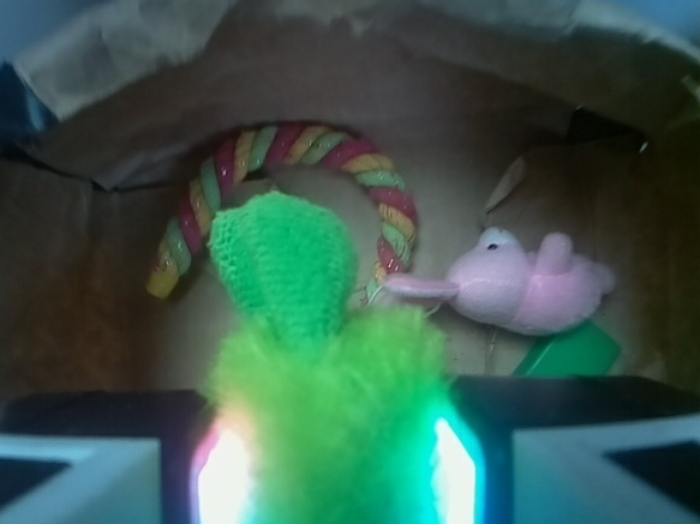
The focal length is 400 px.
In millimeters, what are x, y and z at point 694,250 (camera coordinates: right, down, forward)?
(139, -5, 156)

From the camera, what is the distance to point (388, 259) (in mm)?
196

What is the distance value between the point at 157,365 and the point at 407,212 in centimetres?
14.9

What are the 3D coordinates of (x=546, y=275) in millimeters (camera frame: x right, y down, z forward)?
(80, 5, 164)

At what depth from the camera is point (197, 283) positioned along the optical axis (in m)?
0.199

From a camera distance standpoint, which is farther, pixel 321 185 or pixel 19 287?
pixel 321 185

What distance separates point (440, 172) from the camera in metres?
0.203

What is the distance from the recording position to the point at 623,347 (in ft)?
0.617

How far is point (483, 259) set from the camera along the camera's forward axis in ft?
0.549

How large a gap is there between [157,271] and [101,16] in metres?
0.121

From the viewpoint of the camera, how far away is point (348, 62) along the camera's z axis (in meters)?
0.158

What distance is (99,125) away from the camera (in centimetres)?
14.5

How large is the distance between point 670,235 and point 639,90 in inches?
3.32

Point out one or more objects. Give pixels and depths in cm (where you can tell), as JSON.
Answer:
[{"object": "green animal", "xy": [324, 389]}, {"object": "rope ring", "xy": [297, 142]}, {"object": "pink plush", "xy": [519, 283], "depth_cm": 16.4}]

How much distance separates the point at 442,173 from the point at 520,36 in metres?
0.093

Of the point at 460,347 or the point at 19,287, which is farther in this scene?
the point at 460,347

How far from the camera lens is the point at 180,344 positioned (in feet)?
0.647
